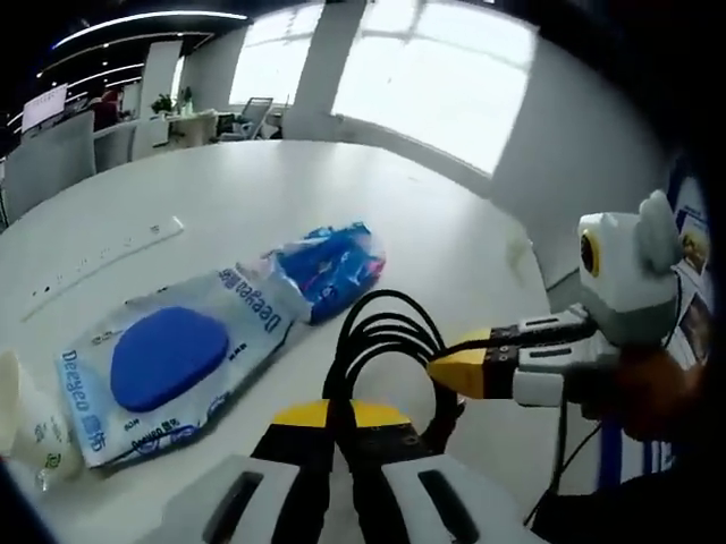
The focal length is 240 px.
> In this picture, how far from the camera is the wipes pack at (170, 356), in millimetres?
Depth: 140 millimetres.
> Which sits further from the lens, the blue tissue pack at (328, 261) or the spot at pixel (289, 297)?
The blue tissue pack at (328, 261) is farther.
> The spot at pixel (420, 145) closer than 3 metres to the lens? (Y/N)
Y
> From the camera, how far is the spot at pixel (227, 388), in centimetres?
It's about 14.5 centimetres away.
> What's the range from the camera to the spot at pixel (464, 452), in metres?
I'd say 0.151 metres.
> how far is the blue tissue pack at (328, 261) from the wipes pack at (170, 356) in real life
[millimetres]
approx 173 millimetres
